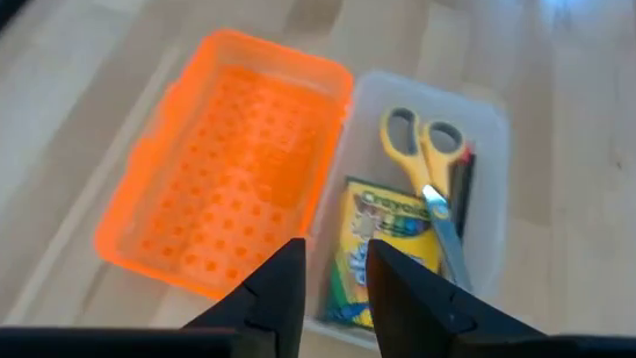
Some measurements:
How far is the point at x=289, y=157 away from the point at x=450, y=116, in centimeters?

15.6cm

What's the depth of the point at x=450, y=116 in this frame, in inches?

13.9in

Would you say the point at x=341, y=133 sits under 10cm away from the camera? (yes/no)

no

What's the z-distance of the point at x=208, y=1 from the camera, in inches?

15.3in

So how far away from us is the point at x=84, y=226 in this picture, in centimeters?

27.6cm

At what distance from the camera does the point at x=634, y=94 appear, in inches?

15.9in

